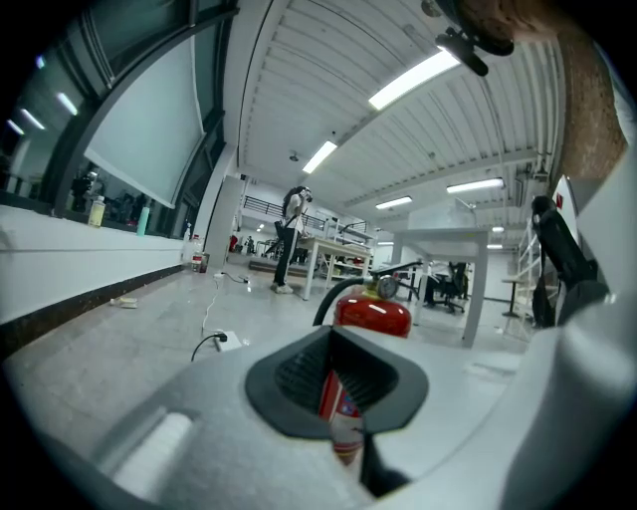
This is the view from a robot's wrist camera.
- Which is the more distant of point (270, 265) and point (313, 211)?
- point (313, 211)
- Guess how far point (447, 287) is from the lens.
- about 202 centimeters
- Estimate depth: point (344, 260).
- about 458 centimeters
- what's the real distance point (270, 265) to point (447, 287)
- about 359 centimeters
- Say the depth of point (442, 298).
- about 219 centimeters
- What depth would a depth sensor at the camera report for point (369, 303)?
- about 21 centimeters
